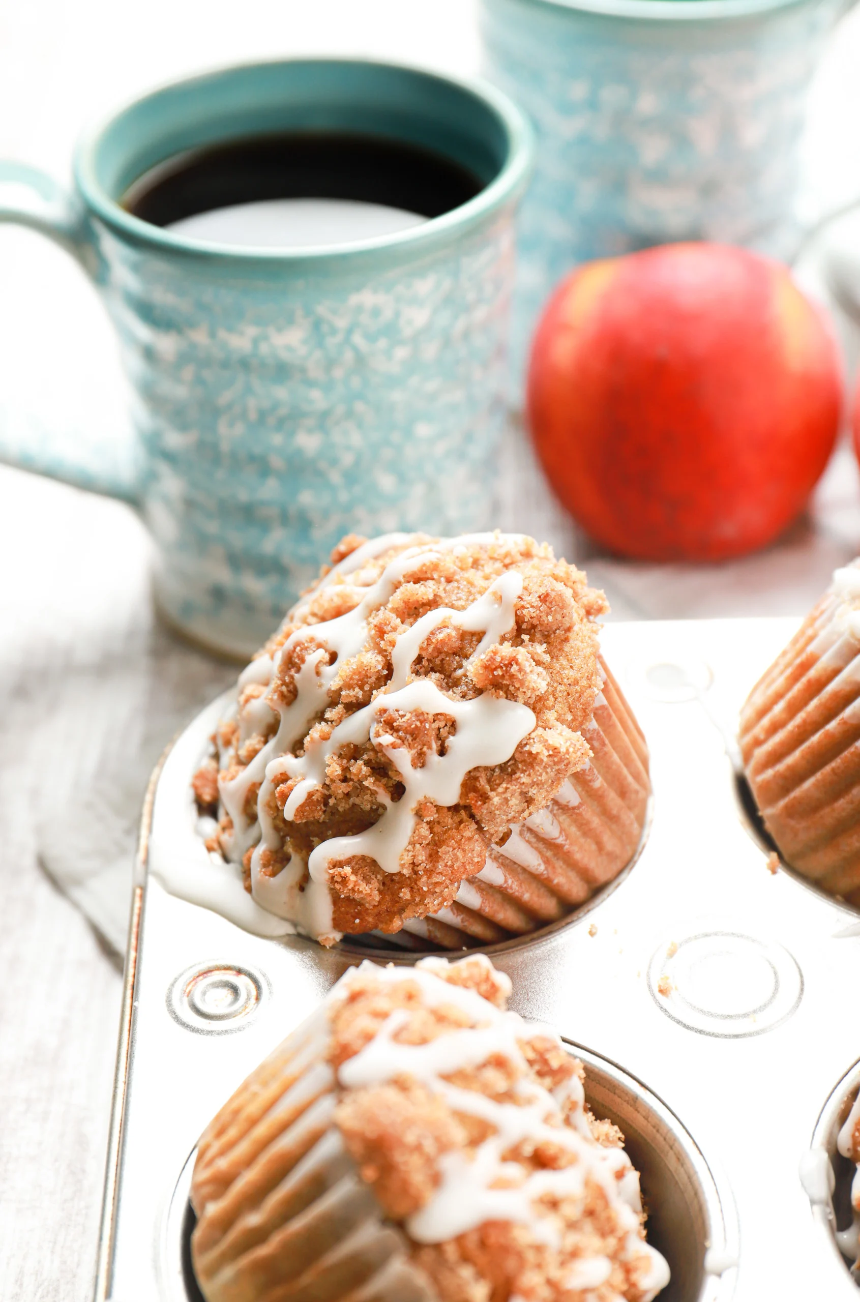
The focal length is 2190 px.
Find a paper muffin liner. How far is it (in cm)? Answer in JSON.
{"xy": [556, 842], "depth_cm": 37.6}
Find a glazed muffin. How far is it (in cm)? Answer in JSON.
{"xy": [428, 745], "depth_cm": 35.8}
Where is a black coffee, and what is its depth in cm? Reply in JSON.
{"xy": [301, 176], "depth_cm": 47.9}
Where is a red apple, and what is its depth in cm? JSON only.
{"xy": [683, 400], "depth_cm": 47.9}
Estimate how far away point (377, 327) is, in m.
0.437
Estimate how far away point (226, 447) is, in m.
0.452
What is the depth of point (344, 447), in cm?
45.3
